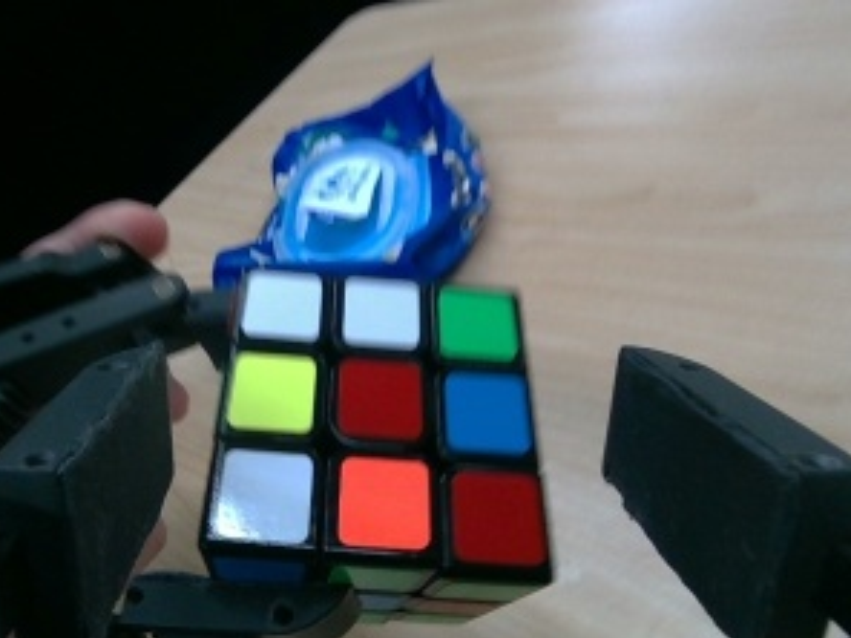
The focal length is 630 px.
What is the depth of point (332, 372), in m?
0.112
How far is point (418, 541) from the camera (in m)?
0.098
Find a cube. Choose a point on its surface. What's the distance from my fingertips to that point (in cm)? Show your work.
Where the fingertips would meet: at (386, 381), depth: about 11.2 cm
Cube: at (378, 432), depth: about 10.6 cm
Ahead = object depth - fingertip depth = 10.6 - 11.2 = -0.6 cm
Right of the fingertips: about -0.2 cm
Down from the fingertips: about 0.8 cm
Total distance = sqrt(ahead^2 + right^2 + down^2) = sqrt((-0.6)^2 + (-0.2)^2 + 0.8^2) = 1.0 cm
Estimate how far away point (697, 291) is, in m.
0.245
